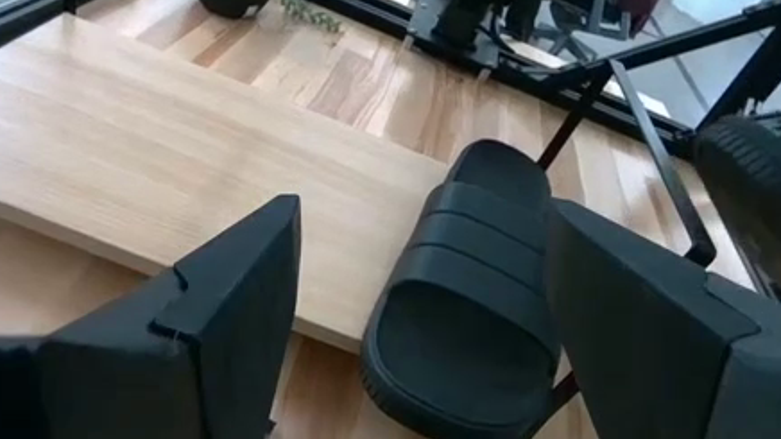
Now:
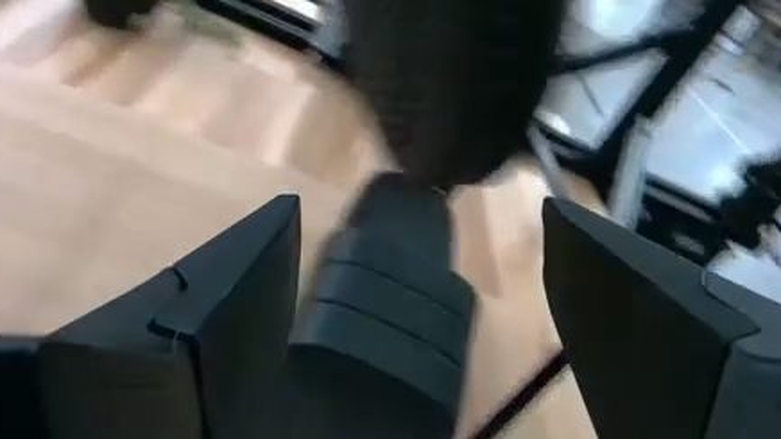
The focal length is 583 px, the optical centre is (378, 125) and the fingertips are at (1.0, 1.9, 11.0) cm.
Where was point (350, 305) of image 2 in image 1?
[451, 247]
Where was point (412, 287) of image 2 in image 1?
[509, 235]
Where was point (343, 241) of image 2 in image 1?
[445, 194]
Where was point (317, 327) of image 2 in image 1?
[422, 265]
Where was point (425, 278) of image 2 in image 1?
[519, 230]
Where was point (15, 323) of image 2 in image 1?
[166, 254]
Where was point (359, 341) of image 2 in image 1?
[458, 277]
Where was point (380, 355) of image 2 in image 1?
[478, 292]
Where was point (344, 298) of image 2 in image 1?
[446, 241]
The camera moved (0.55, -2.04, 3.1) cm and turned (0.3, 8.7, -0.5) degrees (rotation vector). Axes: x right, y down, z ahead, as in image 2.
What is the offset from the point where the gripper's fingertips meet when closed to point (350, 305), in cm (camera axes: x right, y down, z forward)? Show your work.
Same point in image 1: (451, 247)
Lens distortion: small
Corrected for the turn = (451, 247) rotated by (-0.3, -8.7, 0.5) degrees = (361, 250)
Shift in y = 250 - 305 = -55 px
Pixels from centre = 250 - 125 = 125 px
Depth = (focal length * move down - pixels from centre * move ahead) / shift = (583 * (-2.04) - 125 * 3.1) / (-55) = (-1189.32 - 387.5) / (-55) = -1576.82 / (-55) = 28.7 cm
Right of the camera = (x - centre x) * depth / focal length = (350 - 378) * 28.7 / 583 = -1.4 cm
Down from the camera = (y - centre y) * depth / focal length = (305 - 125) * 28.7 / 583 = 8.9 cm
Offset = (right, down, depth) - fingertips = (-1.4, 8.9, 28.7) - (1.0, 1.9, 11.0) = (-2.4, 7.0, 17.7) cm
If I closed now, would that point be between the fingertips? no
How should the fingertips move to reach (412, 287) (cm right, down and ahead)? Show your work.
Same point in image 1: (509, 235)
Lens distortion: small
Corrected for the turn = (509, 235) rotated by (-0.3, -8.7, 0.5) degrees = (418, 236)
Shift in y = 236 - 287 = -51 px
Pixels from centre = 236 - 125 = 111 px
Depth = (focal length * move down - pixels from centre * move ahead) / shift = (583 * (-2.04) - 111 * 3.1) / (-51) = (-1189.32 - 344.1) / (-51) = -1533.42 / (-51) = 30.1 cm
Right of the camera = (x - centre x) * depth / focal length = (412 - 378) * 30.1 / 583 = 1.8 cm
Down from the camera = (y - centre y) * depth / focal length = (287 - 125) * 30.1 / 583 = 8.4 cm
Offset = (right, down, depth) - fingertips = (1.8, 8.4, 30.1) - (1.0, 1.9, 11.0) = (0.8, 6.5, 19.1) cm
If I closed now, would that point be between the fingertips? no
